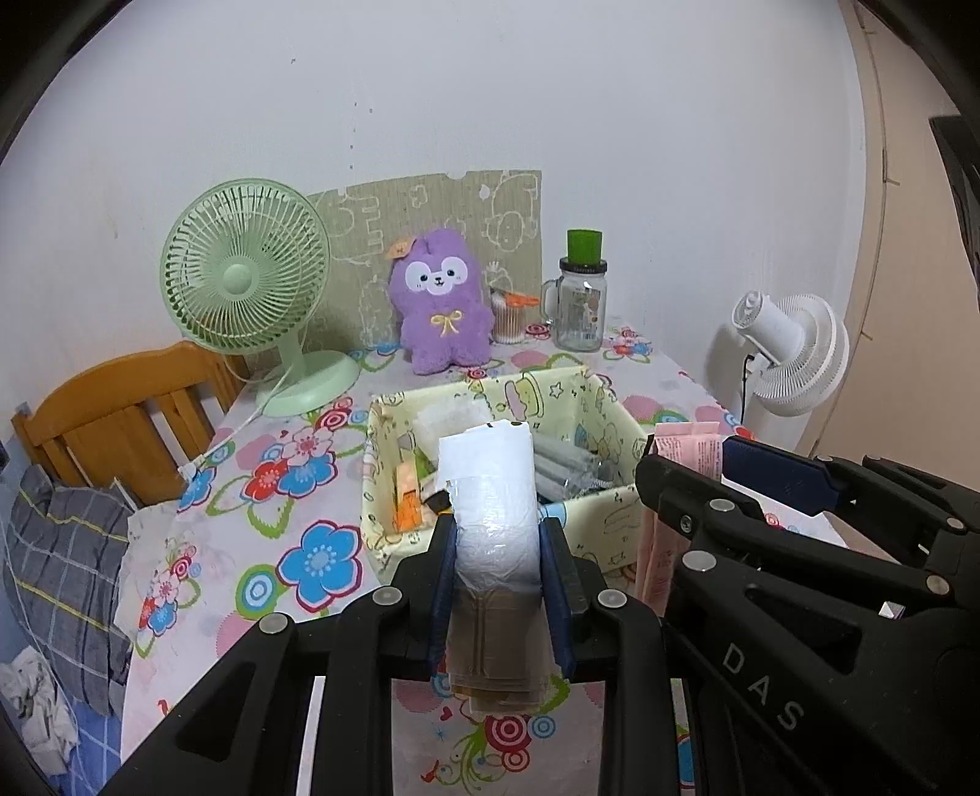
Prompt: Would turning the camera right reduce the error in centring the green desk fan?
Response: no

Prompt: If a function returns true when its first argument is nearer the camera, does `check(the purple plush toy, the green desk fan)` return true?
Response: no

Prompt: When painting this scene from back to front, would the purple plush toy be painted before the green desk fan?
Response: yes

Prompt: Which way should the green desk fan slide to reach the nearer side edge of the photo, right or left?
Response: left

